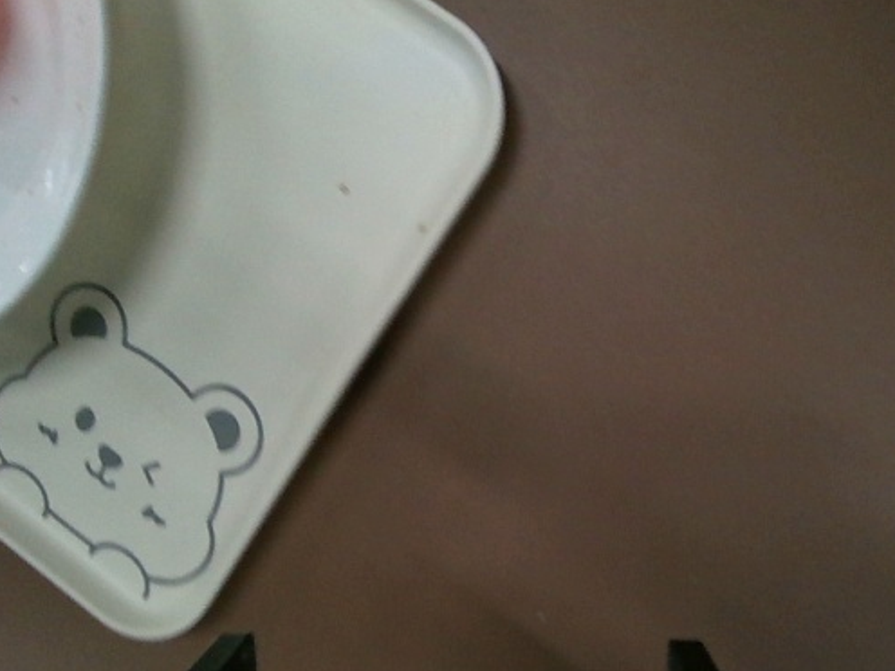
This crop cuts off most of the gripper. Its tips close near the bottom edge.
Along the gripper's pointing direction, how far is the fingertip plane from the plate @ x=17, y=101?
around 0.115 m
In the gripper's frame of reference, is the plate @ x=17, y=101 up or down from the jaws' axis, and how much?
up by 0.160 m
